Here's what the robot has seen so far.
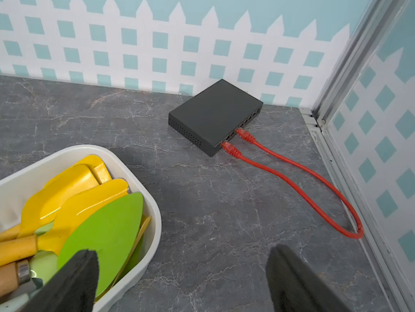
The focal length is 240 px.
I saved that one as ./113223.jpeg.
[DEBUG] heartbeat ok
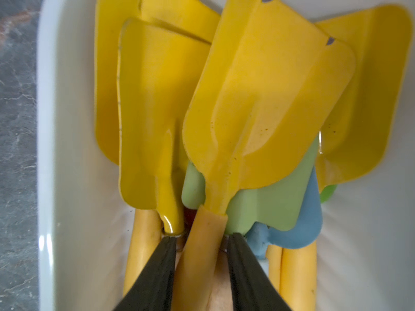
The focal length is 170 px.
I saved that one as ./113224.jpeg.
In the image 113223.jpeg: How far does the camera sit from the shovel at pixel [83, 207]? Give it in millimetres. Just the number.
266

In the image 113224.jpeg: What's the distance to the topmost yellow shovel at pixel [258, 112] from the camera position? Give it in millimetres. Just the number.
83

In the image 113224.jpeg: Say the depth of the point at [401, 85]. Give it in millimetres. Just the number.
82

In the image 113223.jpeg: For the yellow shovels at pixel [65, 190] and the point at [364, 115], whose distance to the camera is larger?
point at [364, 115]

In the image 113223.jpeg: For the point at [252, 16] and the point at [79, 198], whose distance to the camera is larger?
point at [252, 16]

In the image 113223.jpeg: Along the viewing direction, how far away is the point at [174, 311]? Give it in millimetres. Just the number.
258

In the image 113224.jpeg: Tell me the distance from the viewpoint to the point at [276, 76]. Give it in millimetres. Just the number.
81

